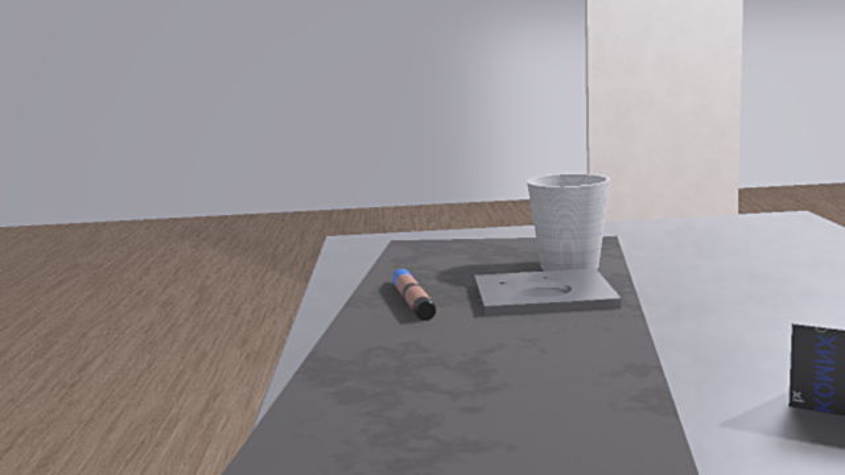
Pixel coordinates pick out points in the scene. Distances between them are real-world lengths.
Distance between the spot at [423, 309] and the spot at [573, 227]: 174mm
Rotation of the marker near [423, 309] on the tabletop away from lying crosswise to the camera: 78 degrees
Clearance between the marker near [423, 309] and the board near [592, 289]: 37mm
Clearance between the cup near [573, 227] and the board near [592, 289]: 15mm
